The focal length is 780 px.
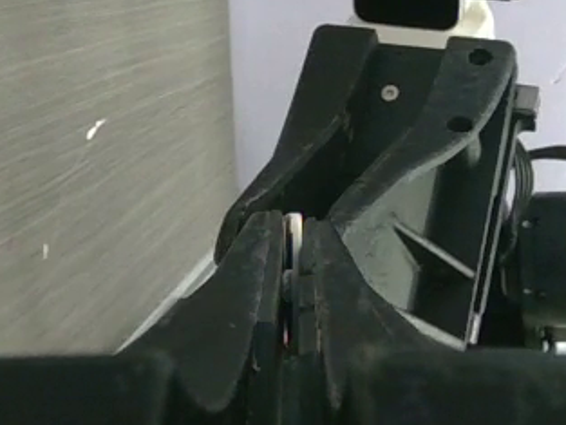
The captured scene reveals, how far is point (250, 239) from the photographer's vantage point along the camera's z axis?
131mm

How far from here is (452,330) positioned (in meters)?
0.231

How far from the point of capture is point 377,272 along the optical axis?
0.203 metres

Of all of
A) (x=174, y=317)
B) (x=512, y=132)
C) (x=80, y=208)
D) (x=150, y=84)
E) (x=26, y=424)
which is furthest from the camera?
(x=150, y=84)

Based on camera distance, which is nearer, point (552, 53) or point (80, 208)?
point (80, 208)

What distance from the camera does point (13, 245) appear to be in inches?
16.25

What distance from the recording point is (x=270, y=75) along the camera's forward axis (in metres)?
0.763

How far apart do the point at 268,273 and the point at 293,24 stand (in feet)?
2.158

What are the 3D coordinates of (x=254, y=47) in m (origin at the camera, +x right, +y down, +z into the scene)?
(-0.028, -0.162, 0.758)

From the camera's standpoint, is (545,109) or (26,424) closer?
(26,424)

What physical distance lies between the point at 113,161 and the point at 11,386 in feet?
1.623

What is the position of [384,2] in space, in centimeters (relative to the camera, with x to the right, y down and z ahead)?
(3.8, -7.9, 28.8)

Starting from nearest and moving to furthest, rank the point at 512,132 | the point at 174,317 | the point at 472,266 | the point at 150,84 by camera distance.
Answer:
the point at 174,317 < the point at 472,266 < the point at 512,132 < the point at 150,84

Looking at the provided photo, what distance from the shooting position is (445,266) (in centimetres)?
22.7

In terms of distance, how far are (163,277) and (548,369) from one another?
588 millimetres

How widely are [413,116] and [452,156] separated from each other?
2.0 cm

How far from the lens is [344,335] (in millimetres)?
90

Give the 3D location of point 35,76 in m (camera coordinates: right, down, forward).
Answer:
(-0.134, -0.074, 0.422)

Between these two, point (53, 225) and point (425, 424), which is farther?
point (53, 225)

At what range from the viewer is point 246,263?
0.118 meters

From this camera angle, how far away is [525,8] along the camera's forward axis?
696 millimetres

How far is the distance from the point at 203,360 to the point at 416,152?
0.143 meters

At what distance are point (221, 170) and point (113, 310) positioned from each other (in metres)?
0.239
